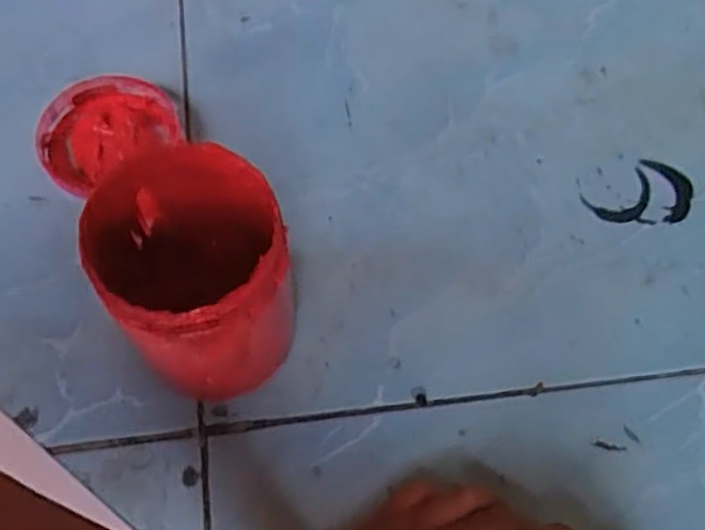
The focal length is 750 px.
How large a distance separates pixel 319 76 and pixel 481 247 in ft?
0.541

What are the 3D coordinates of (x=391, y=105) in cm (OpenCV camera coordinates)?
(2.7, -11.0, 51.1)

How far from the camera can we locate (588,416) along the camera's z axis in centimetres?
42.9

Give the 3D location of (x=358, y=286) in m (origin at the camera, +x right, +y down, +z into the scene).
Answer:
(0.004, 0.013, 0.458)

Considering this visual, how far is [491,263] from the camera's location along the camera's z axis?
0.465m

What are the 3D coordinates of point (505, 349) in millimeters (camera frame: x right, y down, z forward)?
(91, 50, 442)

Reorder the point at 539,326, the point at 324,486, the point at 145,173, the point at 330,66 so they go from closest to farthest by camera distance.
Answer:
1. the point at 145,173
2. the point at 324,486
3. the point at 539,326
4. the point at 330,66

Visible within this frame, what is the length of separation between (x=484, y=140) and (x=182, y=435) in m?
0.270

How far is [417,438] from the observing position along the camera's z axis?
0.421 meters

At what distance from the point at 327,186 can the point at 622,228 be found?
0.193 m

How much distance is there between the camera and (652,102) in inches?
20.56

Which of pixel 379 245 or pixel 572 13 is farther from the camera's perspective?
pixel 572 13

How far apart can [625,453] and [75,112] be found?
1.318 feet

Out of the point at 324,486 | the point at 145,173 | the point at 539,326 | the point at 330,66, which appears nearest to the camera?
the point at 145,173

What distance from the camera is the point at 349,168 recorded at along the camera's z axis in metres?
0.491

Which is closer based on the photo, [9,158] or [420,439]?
[420,439]

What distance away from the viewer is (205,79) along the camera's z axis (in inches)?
20.24

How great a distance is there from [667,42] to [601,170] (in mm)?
128

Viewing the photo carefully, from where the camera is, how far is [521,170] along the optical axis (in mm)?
497

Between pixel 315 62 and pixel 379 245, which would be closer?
pixel 379 245

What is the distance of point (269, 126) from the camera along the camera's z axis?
50.0 cm

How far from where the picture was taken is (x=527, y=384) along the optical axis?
0.435m

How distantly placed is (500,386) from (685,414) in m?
0.107
